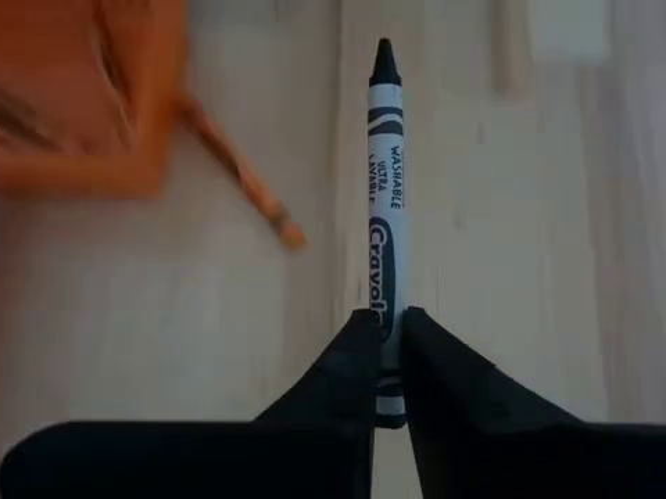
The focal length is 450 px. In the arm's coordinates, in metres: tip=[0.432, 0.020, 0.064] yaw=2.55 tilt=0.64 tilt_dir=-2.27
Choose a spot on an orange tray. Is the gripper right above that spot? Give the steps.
Orange tray: at (20, 46)
Going straight down, the gripper lands at: (354, 346)
Gap right in the image: about -0.147 m
Gap up in the image: about 0.126 m
Image right, in the arm's axes = (cos(yaw), sin(yaw)) = (cos(2.55), sin(2.55)) = (-0.830, 0.558)
Image up, in the arm's axes = (-sin(yaw), cos(yaw)) = (-0.558, -0.830)
Move = gap right * image right + gap up * image up = -0.147 * (-0.830, 0.558) + 0.126 * (-0.558, -0.830) = (0.052, -0.187) m
Target = tip + move = (0.432, 0.020) + (0.052, -0.187) = (0.484, -0.167) m
Length of the move = sqrt(0.052^2 + (-0.187)^2) = 0.194 m
Lined up (within 0.02 m)? 0.194 >= 0.02, so no
